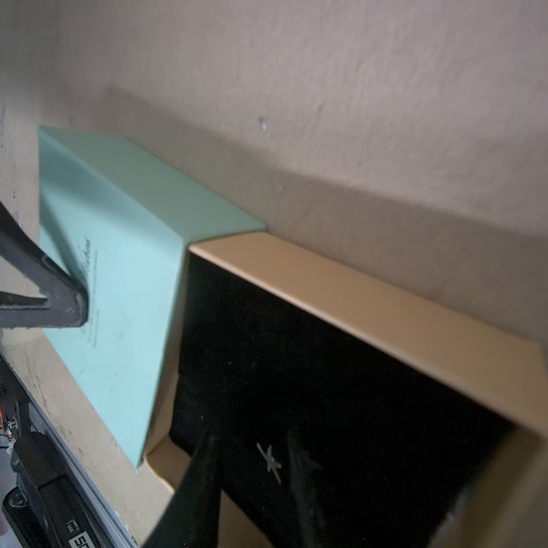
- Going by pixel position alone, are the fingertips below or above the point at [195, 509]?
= above
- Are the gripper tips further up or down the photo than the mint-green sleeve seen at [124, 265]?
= down
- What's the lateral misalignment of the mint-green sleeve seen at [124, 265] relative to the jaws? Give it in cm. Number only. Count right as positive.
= -4.2
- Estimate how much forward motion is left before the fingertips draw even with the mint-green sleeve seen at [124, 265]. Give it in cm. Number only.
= 2.6
